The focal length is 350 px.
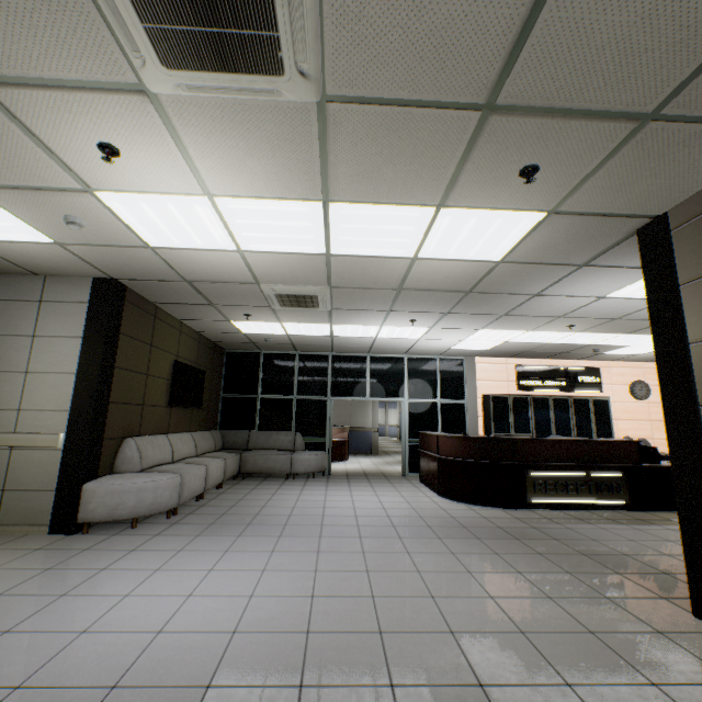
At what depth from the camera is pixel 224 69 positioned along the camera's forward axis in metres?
1.85

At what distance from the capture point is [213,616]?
8.43 feet

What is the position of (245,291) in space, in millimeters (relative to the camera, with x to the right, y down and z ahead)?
(-1583, -894, 5250)

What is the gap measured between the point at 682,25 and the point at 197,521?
20.6 ft

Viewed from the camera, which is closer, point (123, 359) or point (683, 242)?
point (683, 242)

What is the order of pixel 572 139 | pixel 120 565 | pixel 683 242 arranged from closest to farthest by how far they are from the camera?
pixel 572 139 < pixel 683 242 < pixel 120 565

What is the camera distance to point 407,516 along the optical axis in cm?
543

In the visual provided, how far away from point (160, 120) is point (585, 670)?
428 centimetres

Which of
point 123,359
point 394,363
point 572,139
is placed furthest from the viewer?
point 394,363

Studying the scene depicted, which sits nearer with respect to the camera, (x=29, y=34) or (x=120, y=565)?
(x=29, y=34)

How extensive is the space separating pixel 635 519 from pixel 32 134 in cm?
846

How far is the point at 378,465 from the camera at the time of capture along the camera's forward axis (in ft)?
37.6

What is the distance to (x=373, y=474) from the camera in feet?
31.4

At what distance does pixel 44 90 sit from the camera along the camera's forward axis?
2.06 meters

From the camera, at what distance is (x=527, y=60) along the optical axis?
183 cm

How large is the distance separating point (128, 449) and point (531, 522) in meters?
6.03

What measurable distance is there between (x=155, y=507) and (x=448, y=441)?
4.98 m

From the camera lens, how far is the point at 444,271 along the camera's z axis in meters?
4.40

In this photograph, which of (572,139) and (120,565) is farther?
(120,565)

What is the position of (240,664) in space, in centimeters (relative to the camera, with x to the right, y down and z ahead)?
(-65, 186, 208)

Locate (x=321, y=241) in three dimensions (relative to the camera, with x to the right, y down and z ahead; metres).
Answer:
(-0.31, -1.16, 3.74)

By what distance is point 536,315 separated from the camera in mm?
6082

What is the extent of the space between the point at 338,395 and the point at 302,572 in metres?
6.42
